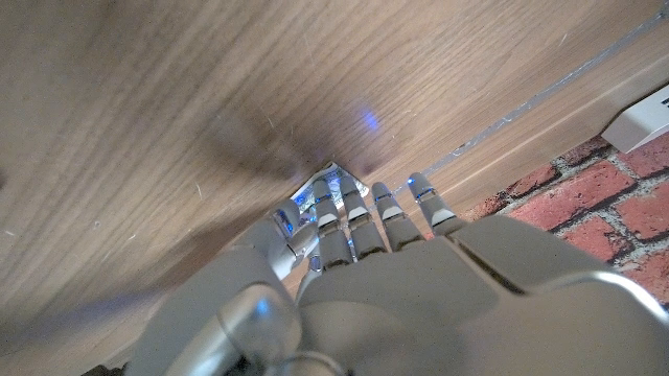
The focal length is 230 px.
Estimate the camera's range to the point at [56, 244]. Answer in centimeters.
14.4 cm
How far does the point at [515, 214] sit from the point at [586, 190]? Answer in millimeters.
103 mm
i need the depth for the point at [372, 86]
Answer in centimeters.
14.1 cm
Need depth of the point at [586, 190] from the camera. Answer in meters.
0.381 m
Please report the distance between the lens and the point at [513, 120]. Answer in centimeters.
23.9 cm
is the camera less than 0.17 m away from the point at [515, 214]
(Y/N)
N
